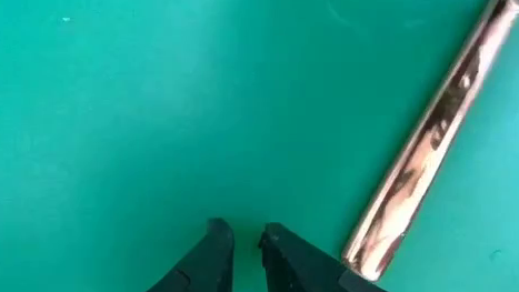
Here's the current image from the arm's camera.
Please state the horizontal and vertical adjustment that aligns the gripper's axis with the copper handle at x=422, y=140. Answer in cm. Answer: Right: 5.5 centimetres / up: 2.7 centimetres
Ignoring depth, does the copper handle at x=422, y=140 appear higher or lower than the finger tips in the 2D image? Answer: Higher
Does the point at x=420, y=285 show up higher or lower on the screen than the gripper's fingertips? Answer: Lower
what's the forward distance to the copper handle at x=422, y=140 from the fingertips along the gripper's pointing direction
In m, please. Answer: Approx. 0.015 metres
